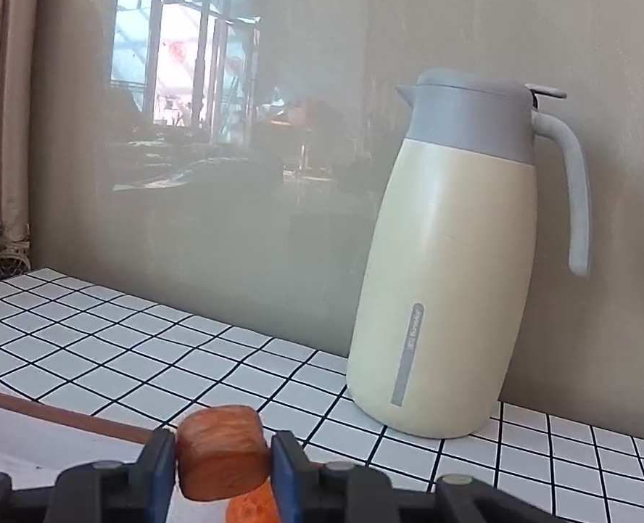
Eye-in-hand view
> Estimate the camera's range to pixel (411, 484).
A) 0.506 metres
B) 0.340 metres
B
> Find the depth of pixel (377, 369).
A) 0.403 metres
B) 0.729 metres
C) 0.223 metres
A
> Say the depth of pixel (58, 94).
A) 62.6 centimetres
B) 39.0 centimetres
A
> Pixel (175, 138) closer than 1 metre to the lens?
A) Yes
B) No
A
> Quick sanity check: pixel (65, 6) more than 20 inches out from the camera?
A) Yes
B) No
A
